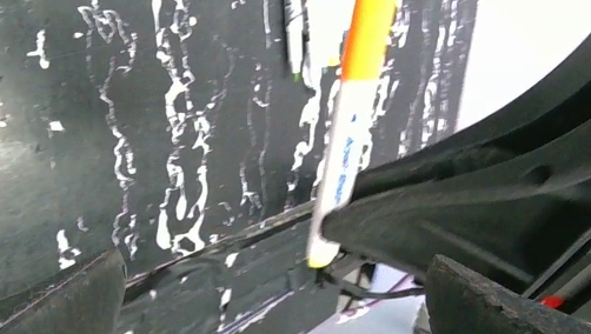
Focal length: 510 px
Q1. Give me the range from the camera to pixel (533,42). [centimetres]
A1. About 68.0 centimetres.

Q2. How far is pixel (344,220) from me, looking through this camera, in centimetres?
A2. About 19.5 centimetres.

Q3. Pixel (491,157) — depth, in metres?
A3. About 0.190 metres.

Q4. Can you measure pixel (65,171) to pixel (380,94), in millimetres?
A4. About 335 millimetres.

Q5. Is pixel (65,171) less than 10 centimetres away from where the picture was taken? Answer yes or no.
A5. No.

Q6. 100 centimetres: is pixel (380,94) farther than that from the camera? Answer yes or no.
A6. No.

